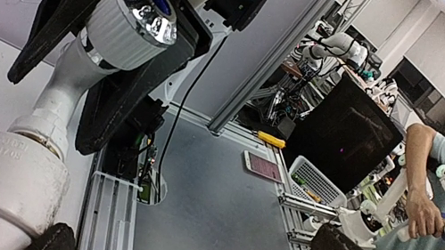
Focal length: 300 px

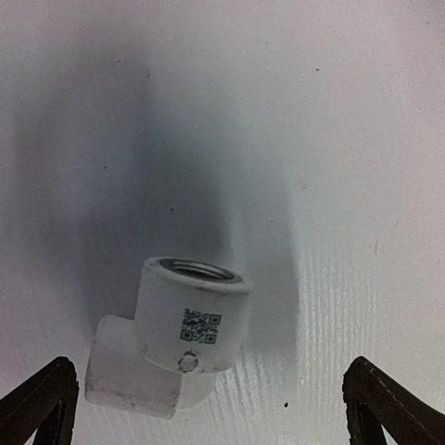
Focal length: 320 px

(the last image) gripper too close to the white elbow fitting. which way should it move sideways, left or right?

right

